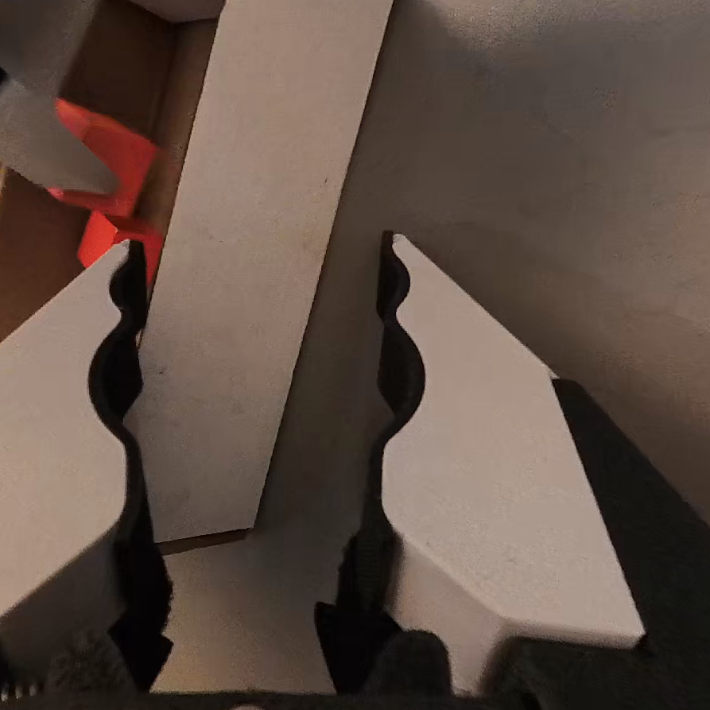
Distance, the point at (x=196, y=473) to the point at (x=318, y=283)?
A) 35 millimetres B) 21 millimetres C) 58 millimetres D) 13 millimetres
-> C)
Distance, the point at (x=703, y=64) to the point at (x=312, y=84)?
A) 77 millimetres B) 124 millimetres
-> A)
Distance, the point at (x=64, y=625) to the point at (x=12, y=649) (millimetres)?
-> 6 millimetres.
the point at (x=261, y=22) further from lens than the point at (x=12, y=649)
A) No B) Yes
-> B)
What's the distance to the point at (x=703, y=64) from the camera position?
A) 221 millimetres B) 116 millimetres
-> B)
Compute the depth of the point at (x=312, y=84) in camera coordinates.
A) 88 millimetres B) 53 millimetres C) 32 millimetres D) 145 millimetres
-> D)
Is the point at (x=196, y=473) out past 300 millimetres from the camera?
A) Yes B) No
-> B)
